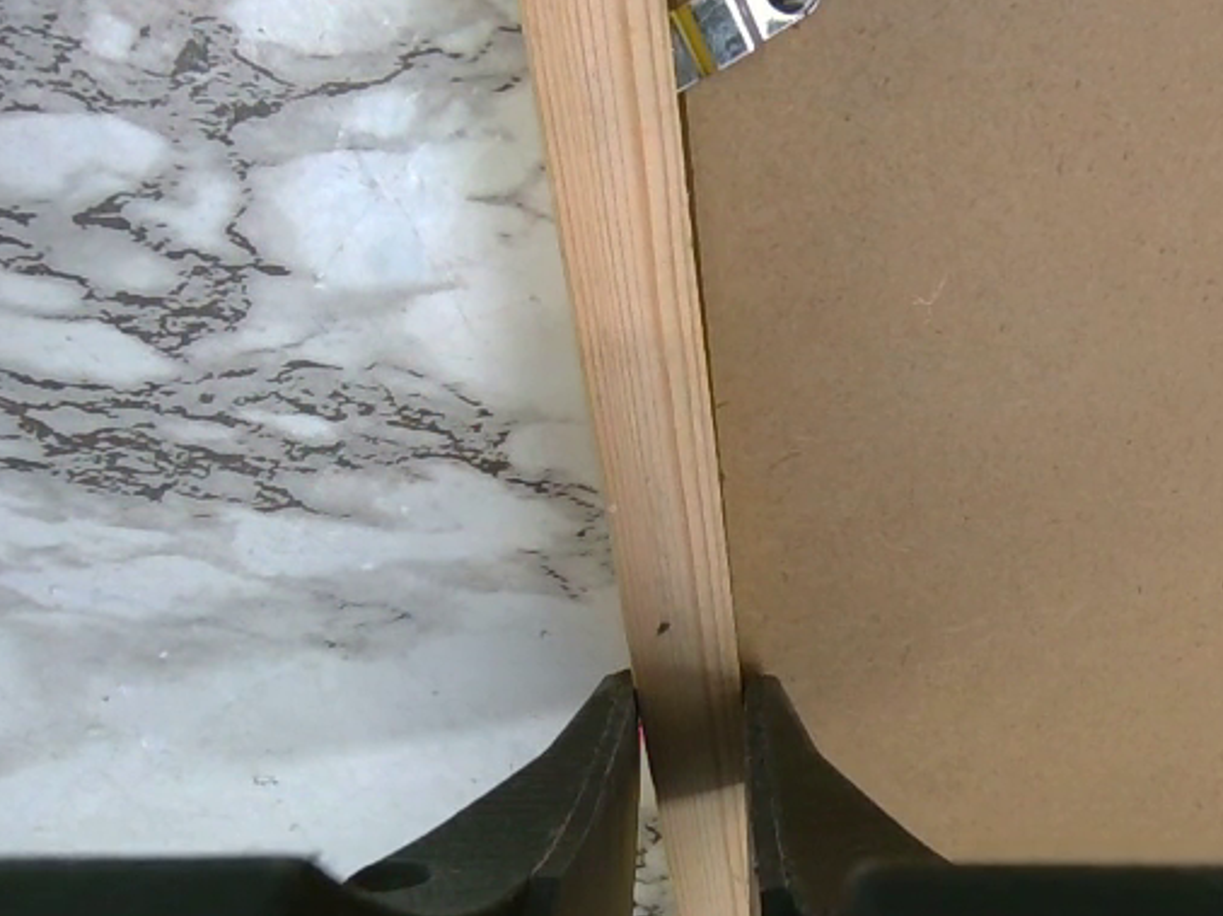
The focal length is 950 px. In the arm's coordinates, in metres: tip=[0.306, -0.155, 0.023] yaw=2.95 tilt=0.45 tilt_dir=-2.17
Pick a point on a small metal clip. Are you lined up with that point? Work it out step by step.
Small metal clip: at (726, 22)
Where the gripper would land: (688, 671)
Error right in the picture ≈ 0.005 m
Error up in the picture ≈ 0.093 m
Picture right, in the arm's axes = (cos(yaw), sin(yaw)) = (cos(2.95), sin(2.95)) = (-0.982, 0.190)
Picture up, in the arm's axes = (-sin(yaw), cos(yaw)) = (-0.190, -0.982)
Move = error right * picture right + error up * picture up = 0.005 * (-0.982, 0.190) + 0.093 * (-0.190, -0.982) = (-0.023, -0.090) m
Goal = tip + move = (0.306, -0.155) + (-0.023, -0.090) = (0.283, -0.245) m
Length of the move = sqrt((-0.023)^2 + (-0.090)^2) = 0.093 m
Lined up (within 0.02 m)? 0.093 >= 0.02, so no
